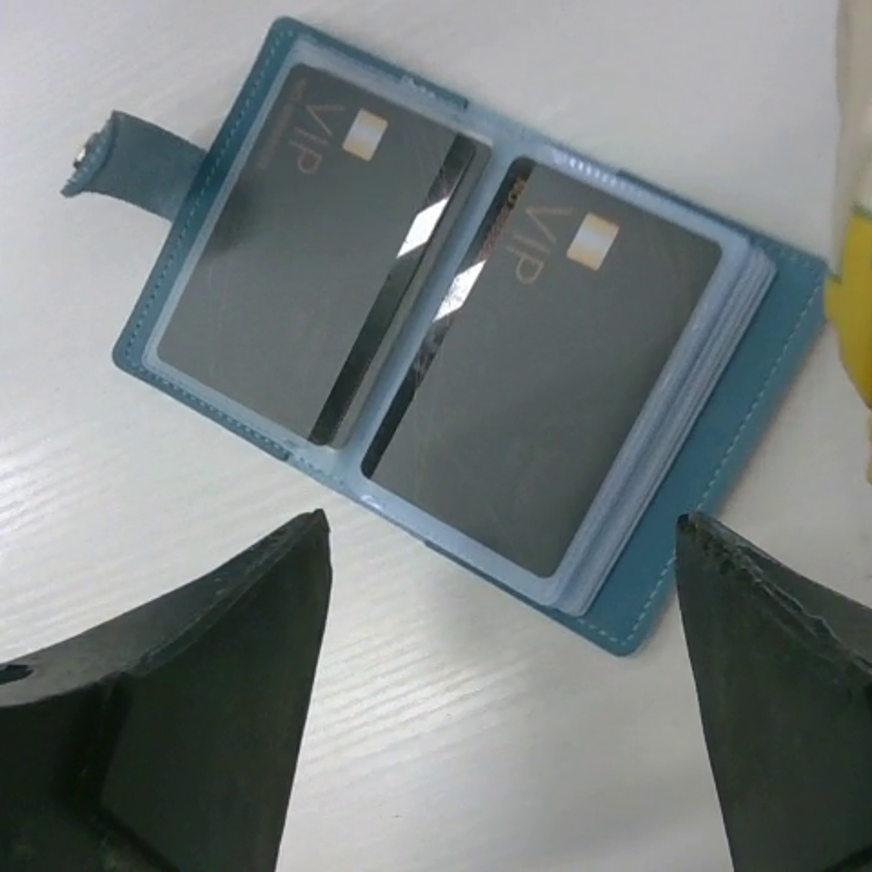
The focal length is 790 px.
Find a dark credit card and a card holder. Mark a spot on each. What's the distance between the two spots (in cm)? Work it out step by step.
Dark credit card: at (584, 273), depth ≈ 18.4 cm
Card holder: at (440, 307), depth ≈ 19.1 cm
Gap across the image ≈ 3.5 cm
Depth gap = 19.1 - 18.4 = 0.7 cm
Distance = sqrt(gap across the image^2 + depth gap^2) = sqrt(3.5^2 + 0.7^2) = 3.6 cm
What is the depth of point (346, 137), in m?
0.199
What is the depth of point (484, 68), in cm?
20.0
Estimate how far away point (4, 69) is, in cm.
22.8
